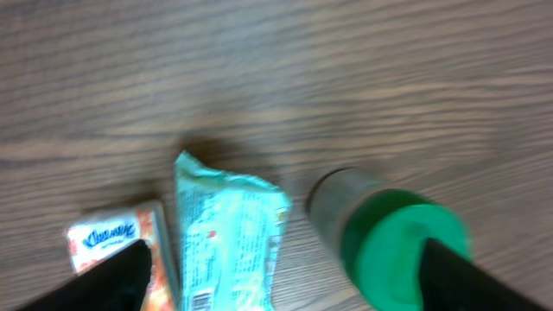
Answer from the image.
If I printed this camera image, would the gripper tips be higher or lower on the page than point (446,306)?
Higher
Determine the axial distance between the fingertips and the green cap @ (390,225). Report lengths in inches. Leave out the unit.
1.5
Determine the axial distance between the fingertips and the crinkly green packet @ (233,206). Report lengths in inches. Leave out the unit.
2.9
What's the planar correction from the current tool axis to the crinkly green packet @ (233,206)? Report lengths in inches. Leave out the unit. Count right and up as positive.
[-1.1, -1.3]
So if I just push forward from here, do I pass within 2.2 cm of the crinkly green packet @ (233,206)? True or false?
False
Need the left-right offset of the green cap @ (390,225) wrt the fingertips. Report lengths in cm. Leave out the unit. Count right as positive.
+5.7
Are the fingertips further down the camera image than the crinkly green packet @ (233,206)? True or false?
True
